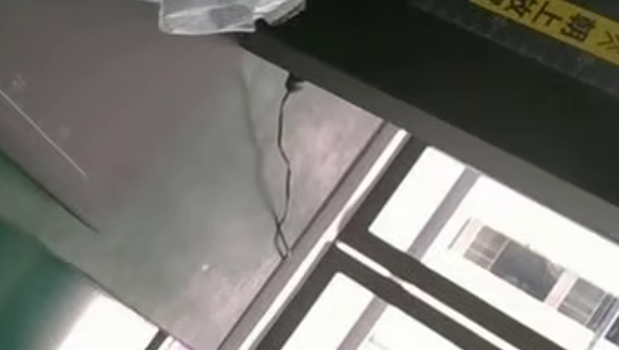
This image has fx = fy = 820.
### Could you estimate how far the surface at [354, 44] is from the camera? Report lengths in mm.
Approx. 430 mm.

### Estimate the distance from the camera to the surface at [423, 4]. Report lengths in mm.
Approx. 427 mm.

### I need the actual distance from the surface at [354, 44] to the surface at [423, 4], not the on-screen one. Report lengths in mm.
Approx. 39 mm.

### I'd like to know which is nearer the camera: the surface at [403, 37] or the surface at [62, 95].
The surface at [62, 95].

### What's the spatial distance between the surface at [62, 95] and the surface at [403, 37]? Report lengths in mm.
Approx. 172 mm.

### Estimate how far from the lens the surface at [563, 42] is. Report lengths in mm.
Approx. 401 mm.

